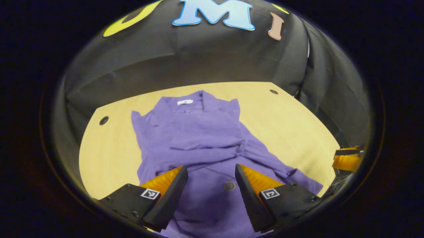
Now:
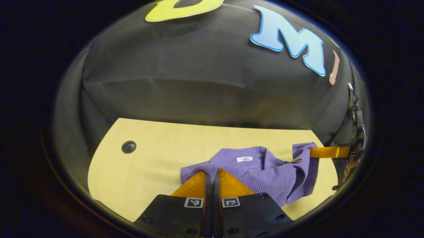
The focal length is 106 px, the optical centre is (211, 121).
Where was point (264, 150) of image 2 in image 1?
[201, 92]
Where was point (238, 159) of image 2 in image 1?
[178, 103]
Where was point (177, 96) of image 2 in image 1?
[131, 75]
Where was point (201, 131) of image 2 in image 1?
[154, 96]
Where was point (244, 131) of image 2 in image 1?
[190, 88]
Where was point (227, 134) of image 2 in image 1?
[175, 93]
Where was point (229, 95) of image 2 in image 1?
[165, 63]
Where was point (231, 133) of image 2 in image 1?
[177, 92]
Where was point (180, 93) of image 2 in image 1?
[133, 73]
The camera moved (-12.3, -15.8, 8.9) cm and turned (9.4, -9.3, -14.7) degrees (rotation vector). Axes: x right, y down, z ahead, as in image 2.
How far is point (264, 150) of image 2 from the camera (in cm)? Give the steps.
Match in image 1: (201, 92)
Lens distortion: too large to triangulate
Depth ≈ 31.5 cm
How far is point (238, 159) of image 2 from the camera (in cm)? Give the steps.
Match in image 1: (178, 103)
Lens distortion: too large to triangulate
Depth ≈ 29.4 cm
